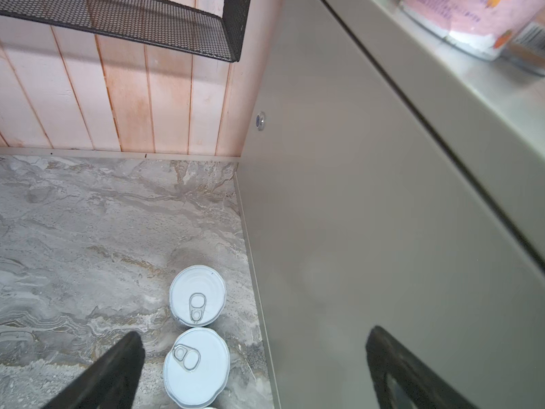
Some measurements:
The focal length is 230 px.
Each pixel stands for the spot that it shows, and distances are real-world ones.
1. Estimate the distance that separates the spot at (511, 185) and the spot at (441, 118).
approximately 4.1 cm
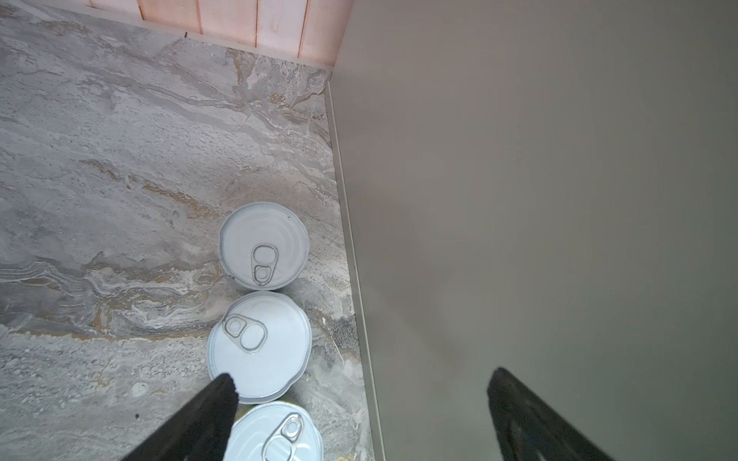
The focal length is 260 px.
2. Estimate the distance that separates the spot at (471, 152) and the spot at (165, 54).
approximately 38.0 cm
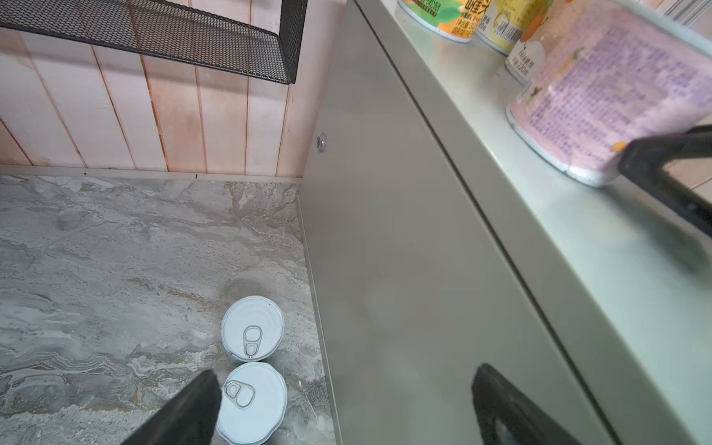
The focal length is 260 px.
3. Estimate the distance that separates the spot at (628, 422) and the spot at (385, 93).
approximately 22.0 cm
